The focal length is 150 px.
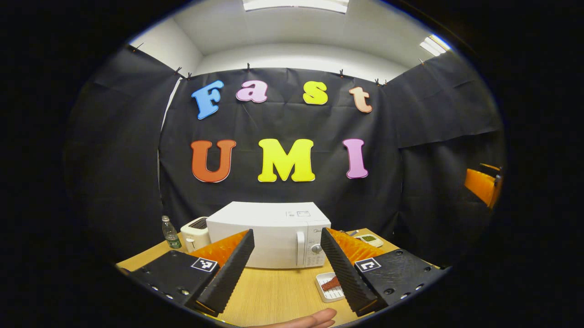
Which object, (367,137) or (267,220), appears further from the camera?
(367,137)

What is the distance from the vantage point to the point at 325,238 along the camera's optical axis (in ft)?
0.432

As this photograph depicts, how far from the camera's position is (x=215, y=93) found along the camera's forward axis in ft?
2.663

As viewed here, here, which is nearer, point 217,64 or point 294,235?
point 294,235

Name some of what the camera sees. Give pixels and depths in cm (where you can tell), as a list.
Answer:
- white microwave [269, 234]: 36.9 cm
- small white tray [325, 291]
- wooden worktop [273, 296]

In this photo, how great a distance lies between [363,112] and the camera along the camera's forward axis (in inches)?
34.66

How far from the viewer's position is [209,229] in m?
0.360

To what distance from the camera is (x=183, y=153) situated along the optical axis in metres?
0.725

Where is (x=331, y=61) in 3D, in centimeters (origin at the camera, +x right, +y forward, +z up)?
(37.2, 92.9, 105.0)

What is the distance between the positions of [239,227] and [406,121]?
47.39 inches

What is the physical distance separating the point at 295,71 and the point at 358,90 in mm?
506

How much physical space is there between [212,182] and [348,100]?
1083 millimetres

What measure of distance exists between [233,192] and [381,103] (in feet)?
4.205

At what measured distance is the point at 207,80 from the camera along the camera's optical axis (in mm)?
810

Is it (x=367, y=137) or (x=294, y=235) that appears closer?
(x=294, y=235)

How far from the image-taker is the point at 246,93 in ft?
2.754

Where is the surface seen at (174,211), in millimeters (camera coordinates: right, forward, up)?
(-731, 677, -332)

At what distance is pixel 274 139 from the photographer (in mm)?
835
